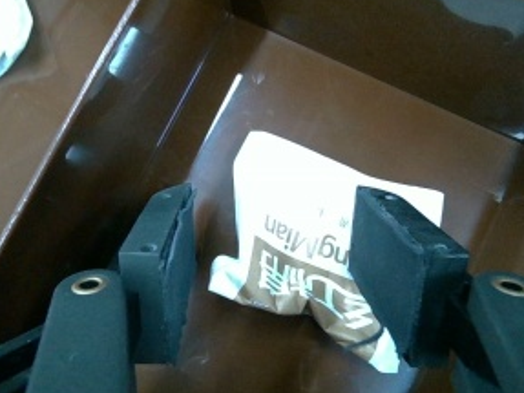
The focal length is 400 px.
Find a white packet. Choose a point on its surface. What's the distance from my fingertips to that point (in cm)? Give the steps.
Where the fingertips would meet: at (273, 222), depth ≈ 11.4 cm
White packet: at (289, 278), depth ≈ 10.6 cm
Forward = object depth − fingertip depth = 10.6 − 11.4 = -0.8 cm
Right of the fingertips ≈ 0.4 cm
Down from the fingertips ≈ 1.5 cm
Straight-line distance = √(forward² + right² + down²) = √((-0.8)² + 0.4² + 1.5²) = 1.7 cm
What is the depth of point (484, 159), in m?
0.11
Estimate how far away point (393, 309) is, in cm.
7.5
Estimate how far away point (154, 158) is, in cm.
11.9
